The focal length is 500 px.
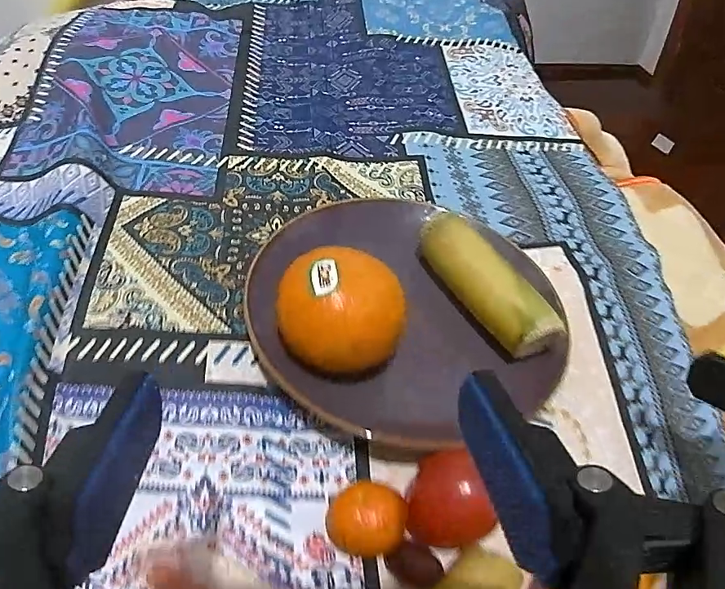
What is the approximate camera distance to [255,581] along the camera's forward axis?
7.32 inches

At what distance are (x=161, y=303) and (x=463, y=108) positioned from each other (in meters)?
0.337

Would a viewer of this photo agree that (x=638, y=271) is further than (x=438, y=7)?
No

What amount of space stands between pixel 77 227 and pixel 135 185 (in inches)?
2.79

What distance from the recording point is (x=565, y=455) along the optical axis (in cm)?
8.5

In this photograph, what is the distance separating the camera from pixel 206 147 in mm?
384

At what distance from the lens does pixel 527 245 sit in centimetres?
36.0

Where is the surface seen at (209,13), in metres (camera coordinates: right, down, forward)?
(-0.171, -0.320, 0.489)

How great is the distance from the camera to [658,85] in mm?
1823

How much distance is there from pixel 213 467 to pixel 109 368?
0.270ft

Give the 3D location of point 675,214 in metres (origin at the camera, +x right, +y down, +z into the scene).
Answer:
(0.290, -0.065, 0.393)

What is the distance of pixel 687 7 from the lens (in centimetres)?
150.0

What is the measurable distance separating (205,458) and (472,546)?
13.4 cm

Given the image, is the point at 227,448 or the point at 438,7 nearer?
the point at 227,448

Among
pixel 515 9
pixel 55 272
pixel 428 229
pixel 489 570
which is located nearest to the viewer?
pixel 489 570

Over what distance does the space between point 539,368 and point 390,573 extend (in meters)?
0.140

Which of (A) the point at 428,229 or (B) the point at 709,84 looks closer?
(A) the point at 428,229

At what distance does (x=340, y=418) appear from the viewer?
0.232 metres

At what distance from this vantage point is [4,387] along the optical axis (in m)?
0.217

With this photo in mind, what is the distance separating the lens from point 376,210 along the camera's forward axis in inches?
13.75

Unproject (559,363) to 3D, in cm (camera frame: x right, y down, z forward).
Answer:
(11.5, 4.1, 27.5)

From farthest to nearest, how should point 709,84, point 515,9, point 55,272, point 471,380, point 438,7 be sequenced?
point 709,84 → point 515,9 → point 438,7 → point 55,272 → point 471,380

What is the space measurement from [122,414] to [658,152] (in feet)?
6.392
